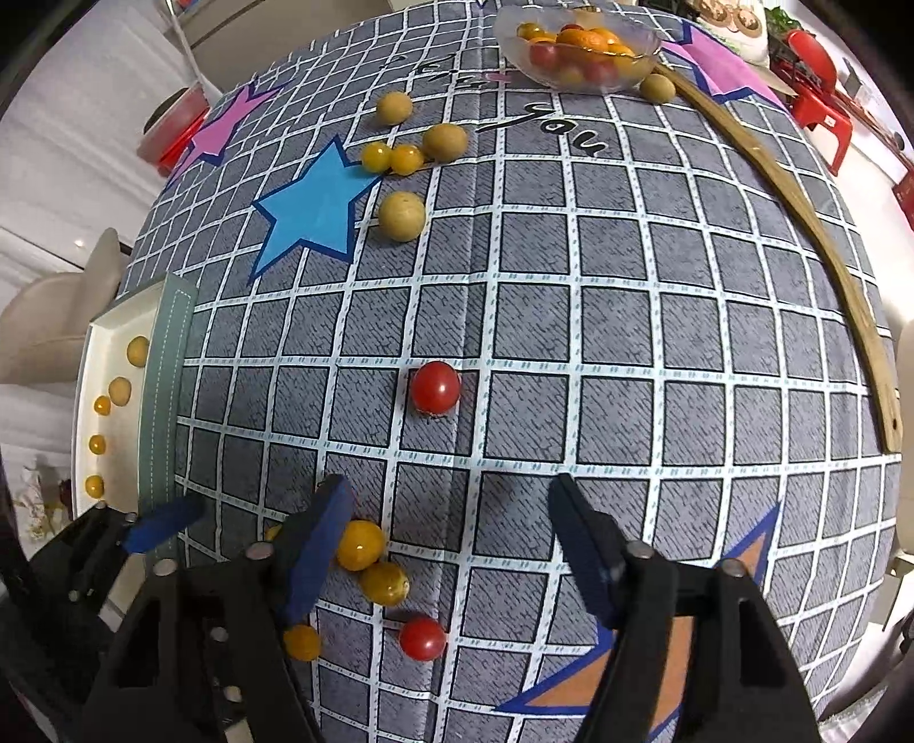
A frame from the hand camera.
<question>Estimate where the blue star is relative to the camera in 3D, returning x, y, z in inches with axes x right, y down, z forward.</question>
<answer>(-3.6, -4.7, 8.0)</answer>
